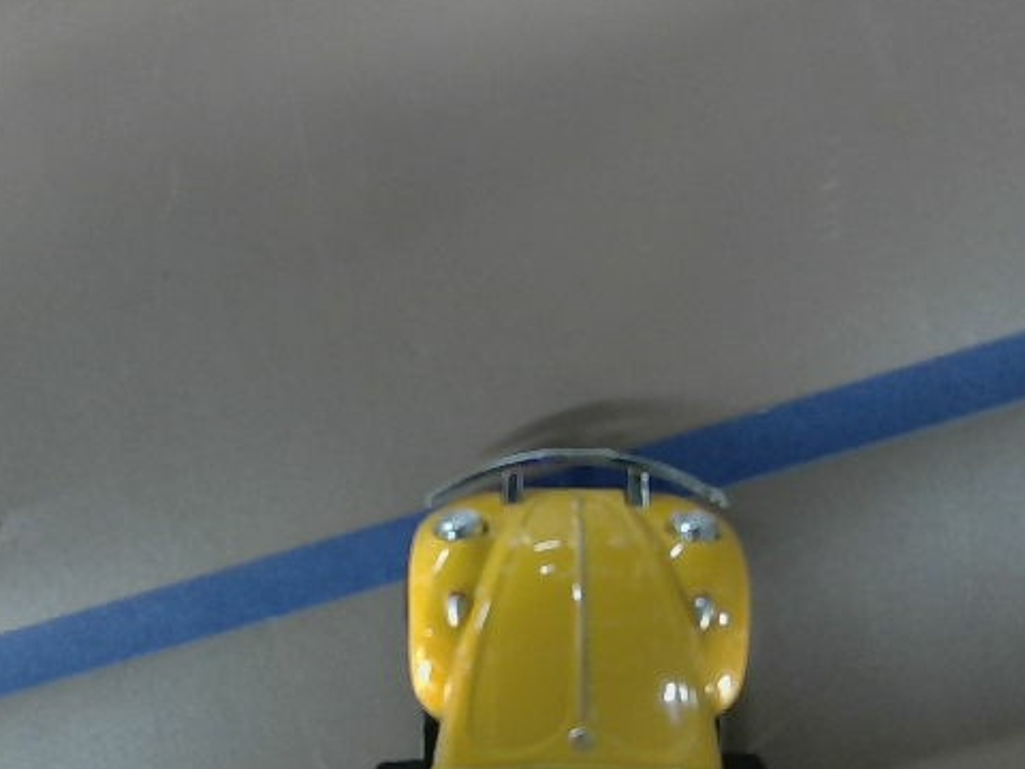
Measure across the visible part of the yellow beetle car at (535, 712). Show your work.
Real span ≈ 4.0 cm
Edges: (428, 712), (720, 712)
Span in pixels = 720 - 428 = 292 px
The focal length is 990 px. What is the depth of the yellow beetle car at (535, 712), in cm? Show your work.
Distance from the camera = focal length × real span / span in pixels = 990 × 4.0 / 292 = 13.6 cm
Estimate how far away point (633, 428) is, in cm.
16.1
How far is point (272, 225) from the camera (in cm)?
16.3
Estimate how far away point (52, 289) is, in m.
0.17
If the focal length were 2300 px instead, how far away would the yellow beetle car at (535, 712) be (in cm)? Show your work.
Distance from the camera = focal length × real span / span in pixels = 2300 × 4.0 / 292 = 31.5 cm
